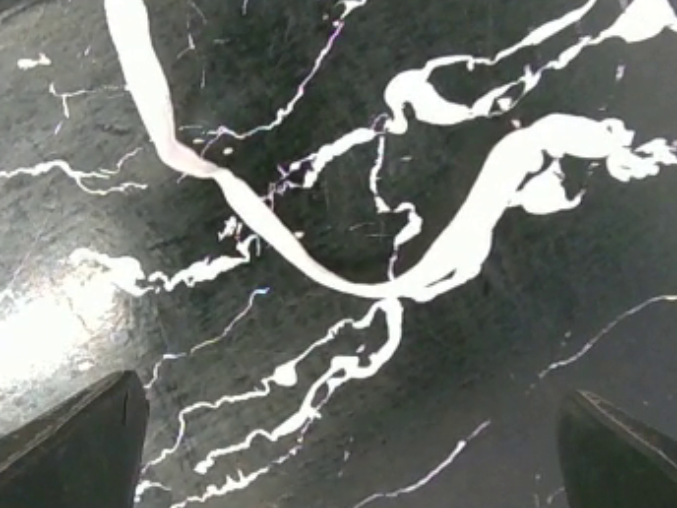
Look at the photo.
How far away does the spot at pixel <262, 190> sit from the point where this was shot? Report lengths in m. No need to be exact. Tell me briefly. 0.23 m from the camera.
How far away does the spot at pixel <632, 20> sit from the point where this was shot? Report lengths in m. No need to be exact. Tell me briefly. 0.24 m from the camera.
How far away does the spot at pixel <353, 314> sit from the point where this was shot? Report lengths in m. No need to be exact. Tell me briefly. 0.24 m from the camera.
